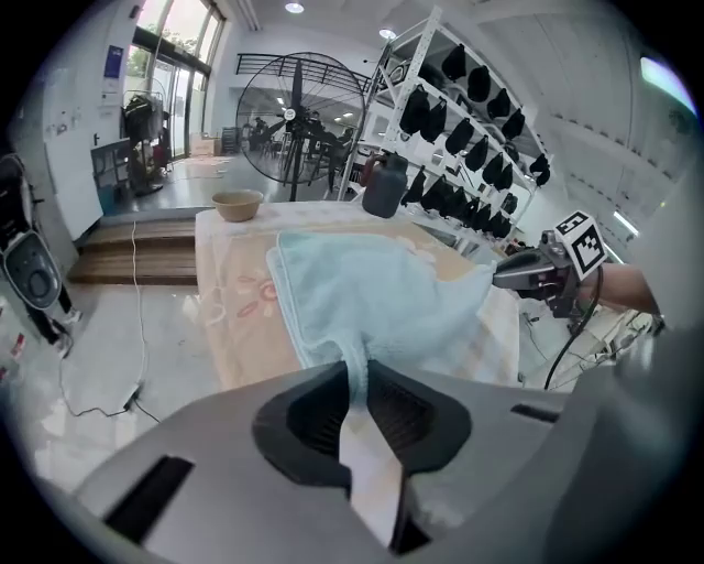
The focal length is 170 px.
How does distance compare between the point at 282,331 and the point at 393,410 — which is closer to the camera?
the point at 393,410

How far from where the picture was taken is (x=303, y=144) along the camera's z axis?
844 mm

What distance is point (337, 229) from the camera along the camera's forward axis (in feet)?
1.355

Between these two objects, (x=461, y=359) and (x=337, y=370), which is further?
(x=461, y=359)

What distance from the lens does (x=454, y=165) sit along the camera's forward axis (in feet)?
10.333

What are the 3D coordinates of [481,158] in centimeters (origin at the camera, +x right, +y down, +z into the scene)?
(89.6, -85.4, 84.1)

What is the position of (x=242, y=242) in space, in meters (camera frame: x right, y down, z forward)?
(-0.209, -0.068, 0.276)

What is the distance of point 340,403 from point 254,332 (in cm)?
13.3

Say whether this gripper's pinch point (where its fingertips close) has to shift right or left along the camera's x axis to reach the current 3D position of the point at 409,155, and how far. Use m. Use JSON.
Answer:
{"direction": "right", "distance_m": 0.323}

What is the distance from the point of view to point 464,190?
1056 millimetres

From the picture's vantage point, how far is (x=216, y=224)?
29.5 centimetres

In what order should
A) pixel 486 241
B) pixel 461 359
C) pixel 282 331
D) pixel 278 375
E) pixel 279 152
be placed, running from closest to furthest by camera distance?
pixel 278 375, pixel 282 331, pixel 461 359, pixel 279 152, pixel 486 241

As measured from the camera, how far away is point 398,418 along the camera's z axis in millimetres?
74

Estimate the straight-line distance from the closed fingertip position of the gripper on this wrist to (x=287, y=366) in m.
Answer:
0.096

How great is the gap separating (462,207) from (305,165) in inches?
46.62

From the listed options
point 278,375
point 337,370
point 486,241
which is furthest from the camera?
point 486,241

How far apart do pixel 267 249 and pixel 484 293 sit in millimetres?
366

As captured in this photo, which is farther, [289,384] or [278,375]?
[278,375]

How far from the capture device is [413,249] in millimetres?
454

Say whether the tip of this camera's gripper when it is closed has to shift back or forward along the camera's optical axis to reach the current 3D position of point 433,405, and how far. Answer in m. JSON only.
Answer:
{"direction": "back", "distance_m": 0.053}

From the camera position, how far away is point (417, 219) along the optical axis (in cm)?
117.3

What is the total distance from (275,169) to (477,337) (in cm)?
126.4

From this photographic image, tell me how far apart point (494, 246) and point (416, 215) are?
1.103 m

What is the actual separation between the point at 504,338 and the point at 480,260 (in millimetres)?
1488

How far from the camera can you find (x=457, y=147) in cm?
78.4

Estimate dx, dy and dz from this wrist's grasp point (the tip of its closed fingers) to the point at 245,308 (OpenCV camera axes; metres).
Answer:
(-0.144, -0.016, 0.077)

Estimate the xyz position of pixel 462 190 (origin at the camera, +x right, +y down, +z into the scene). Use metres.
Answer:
(0.811, -0.666, 1.025)
